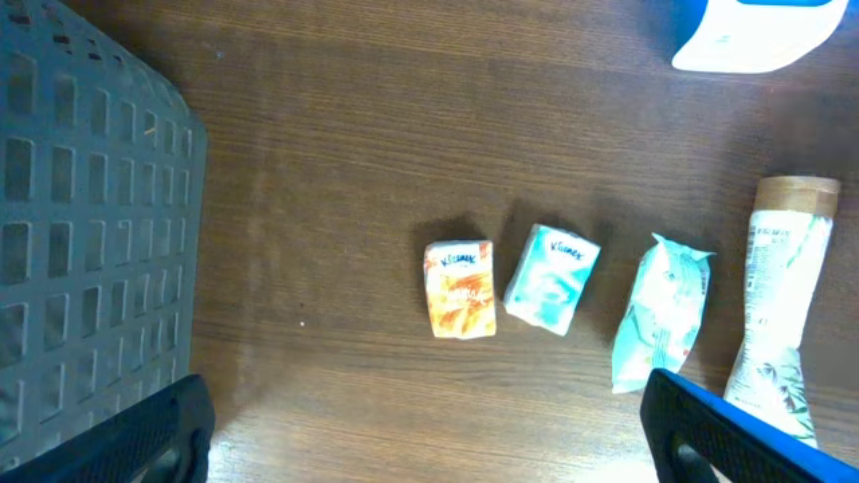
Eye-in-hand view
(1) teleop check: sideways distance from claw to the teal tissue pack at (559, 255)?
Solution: right 0.099 m
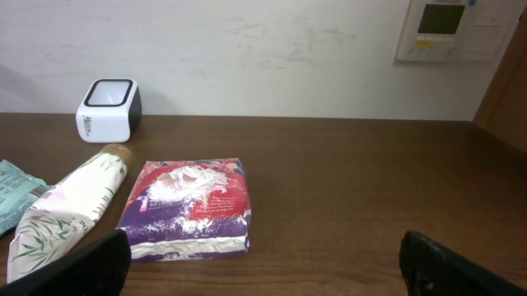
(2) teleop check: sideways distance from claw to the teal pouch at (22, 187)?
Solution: left 0.285 m
